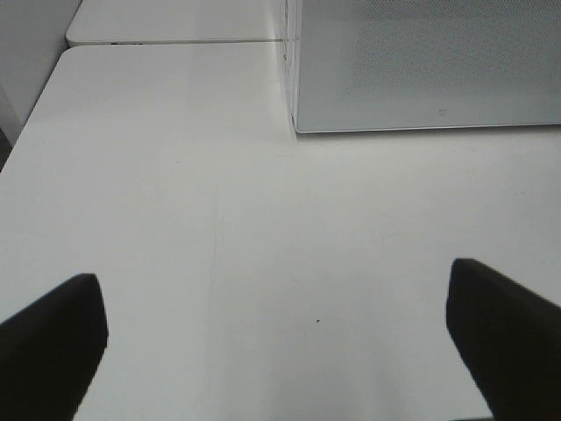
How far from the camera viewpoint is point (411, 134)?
0.545 m

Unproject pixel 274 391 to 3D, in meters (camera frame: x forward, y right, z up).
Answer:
(0.350, -0.003, -0.161)

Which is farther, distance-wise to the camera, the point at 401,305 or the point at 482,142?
the point at 482,142

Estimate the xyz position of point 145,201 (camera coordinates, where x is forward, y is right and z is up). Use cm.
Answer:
(47.9, -14.7, -1.1)

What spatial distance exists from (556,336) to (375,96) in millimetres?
440

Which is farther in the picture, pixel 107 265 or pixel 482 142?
pixel 482 142

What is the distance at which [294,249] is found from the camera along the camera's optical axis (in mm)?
437

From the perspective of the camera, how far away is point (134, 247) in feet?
1.440

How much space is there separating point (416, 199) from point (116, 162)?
0.350m

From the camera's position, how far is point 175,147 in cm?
53.3

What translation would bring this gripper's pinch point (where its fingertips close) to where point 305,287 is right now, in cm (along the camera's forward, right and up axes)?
(28.9, 2.5, -5.9)

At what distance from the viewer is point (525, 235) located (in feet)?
1.464

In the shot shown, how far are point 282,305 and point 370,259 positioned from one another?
100 mm

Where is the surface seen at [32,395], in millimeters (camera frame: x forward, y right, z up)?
(88, -49, -41)

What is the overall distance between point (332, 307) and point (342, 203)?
124 millimetres

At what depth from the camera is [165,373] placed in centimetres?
36.0

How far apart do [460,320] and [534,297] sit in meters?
0.026

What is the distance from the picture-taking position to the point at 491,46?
45.7 centimetres

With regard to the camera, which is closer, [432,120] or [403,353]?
[403,353]

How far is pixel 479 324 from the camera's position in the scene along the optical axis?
10.6 cm

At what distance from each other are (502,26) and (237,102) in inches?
12.67

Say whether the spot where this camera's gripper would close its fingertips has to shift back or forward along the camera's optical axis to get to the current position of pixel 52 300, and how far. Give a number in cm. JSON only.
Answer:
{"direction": "back", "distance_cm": 2.1}

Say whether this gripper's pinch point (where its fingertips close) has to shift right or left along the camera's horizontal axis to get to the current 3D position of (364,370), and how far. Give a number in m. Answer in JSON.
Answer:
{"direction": "right", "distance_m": 0.071}

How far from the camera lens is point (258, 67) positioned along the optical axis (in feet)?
2.110

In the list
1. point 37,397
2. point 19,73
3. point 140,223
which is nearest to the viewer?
point 37,397

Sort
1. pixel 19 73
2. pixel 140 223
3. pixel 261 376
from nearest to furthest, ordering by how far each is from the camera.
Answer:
pixel 261 376 < pixel 140 223 < pixel 19 73

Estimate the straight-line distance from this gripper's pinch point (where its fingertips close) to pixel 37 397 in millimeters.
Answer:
60
